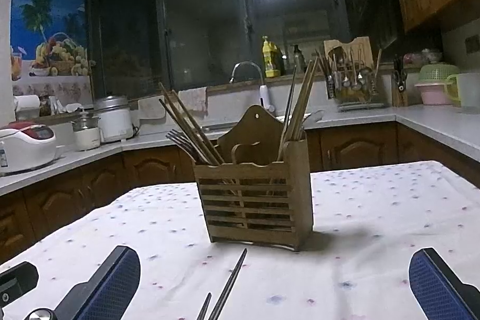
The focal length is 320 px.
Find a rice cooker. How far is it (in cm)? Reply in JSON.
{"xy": [19, 146], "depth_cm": 105.1}
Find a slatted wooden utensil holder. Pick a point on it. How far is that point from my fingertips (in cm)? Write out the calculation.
Where the fingertips would meet: pixel (275, 244), depth ~ 12.9 cm
Slatted wooden utensil holder: pixel (249, 203), depth ~ 41.1 cm
Forward = object depth - fingertip depth = 41.1 - 12.9 = 28.2 cm
Right of the fingertips ~ -3.1 cm
Down from the fingertips ~ 2.5 cm
Total distance = sqrt(forward**2 + right**2 + down**2) = sqrt(28.2**2 + (-3.1)**2 + 2.5**2) = 28.5 cm
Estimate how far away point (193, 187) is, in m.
0.759
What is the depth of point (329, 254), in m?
0.370
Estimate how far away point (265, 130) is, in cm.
44.9
